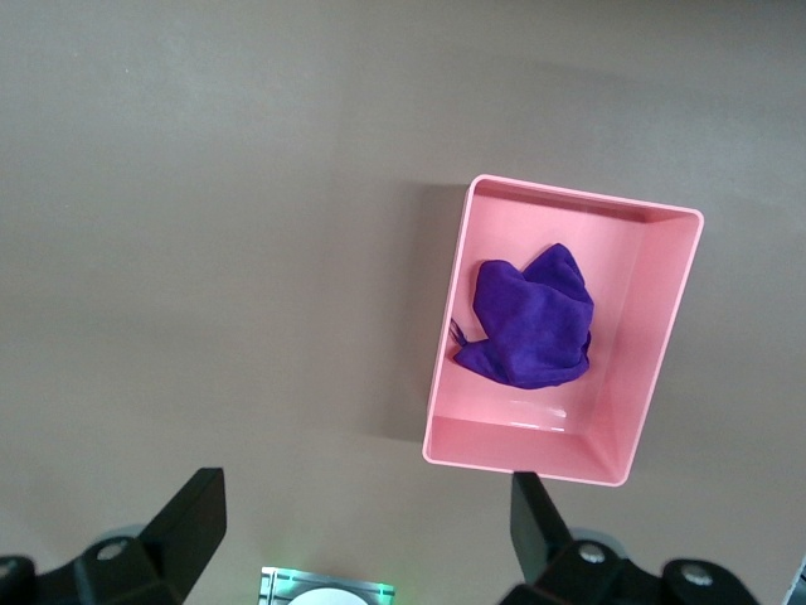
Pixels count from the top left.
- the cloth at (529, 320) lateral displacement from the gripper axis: right by 15.8 cm
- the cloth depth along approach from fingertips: 40.5 cm
